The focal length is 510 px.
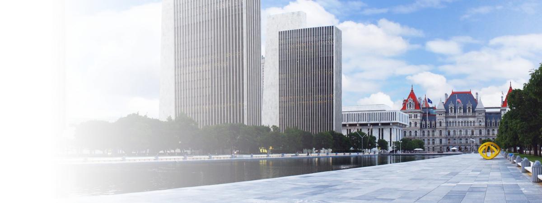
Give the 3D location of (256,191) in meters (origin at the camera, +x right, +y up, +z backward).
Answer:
(-0.65, -4.17, -23.58)

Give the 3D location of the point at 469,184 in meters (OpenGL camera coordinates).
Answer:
(10.73, -4.52, -27.77)

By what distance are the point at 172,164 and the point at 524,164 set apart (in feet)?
157

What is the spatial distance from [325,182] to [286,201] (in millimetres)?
9753

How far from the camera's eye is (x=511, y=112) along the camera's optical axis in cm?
7588

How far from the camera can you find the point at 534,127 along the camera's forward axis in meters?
67.4

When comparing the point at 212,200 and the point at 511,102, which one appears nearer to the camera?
the point at 212,200

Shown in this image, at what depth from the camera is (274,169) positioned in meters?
56.5

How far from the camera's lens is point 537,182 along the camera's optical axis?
27.6 metres

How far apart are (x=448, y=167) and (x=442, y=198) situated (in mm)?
31895

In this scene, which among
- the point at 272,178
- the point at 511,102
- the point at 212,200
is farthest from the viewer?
the point at 511,102

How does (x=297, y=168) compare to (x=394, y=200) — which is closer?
(x=394, y=200)

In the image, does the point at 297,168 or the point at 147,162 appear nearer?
the point at 297,168

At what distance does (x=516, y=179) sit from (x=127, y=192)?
75.5ft

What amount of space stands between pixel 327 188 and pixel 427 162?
47266 millimetres

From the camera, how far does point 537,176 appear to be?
27.5 metres

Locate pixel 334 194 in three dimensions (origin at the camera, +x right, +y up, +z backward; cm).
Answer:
(282, -414, -2273)

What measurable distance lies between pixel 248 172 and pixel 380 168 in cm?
1275

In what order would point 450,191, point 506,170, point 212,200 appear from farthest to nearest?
point 506,170 > point 450,191 > point 212,200

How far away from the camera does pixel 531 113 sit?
67875mm

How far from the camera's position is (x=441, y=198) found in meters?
21.3

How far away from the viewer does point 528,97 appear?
6550 centimetres
